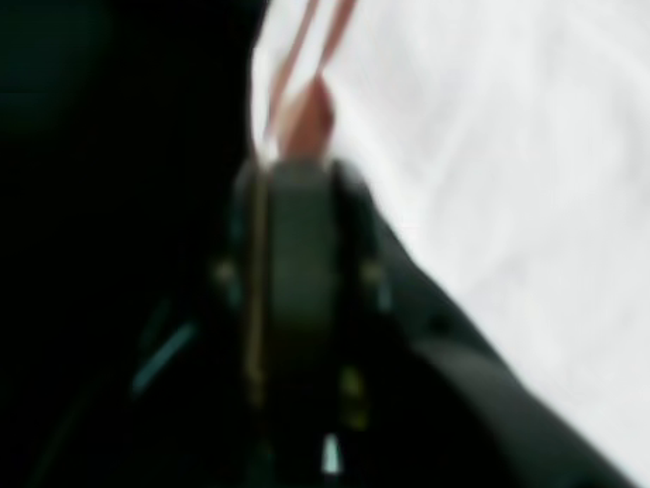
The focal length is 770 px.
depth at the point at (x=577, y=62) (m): 0.139
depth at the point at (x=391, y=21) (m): 0.128
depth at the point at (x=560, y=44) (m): 0.138
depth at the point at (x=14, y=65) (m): 0.124
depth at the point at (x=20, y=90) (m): 0.124
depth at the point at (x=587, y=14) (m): 0.138
